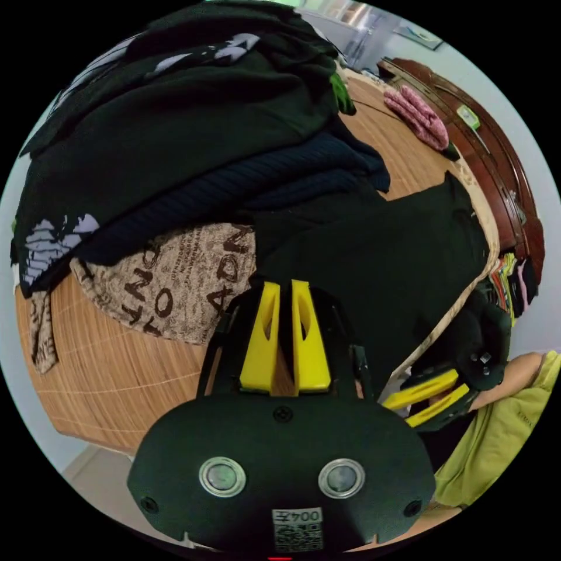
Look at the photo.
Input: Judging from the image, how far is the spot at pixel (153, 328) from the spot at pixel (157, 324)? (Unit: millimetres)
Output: The direct distance between the spot at pixel (153, 328) and the spot at pixel (157, 324) works out to 9 mm.
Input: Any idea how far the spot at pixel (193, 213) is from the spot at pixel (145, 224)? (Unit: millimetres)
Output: A straight line from the spot at pixel (193, 213) to the spot at pixel (145, 224) would be 62 mm long.
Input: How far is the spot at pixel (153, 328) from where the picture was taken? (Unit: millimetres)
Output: From where the picture was taken, the spot at pixel (153, 328) is about 180 mm away.
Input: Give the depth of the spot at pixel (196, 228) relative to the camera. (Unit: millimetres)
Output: From where the picture was taken, the spot at pixel (196, 228) is about 204 mm away.
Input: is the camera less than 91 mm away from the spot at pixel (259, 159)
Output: no
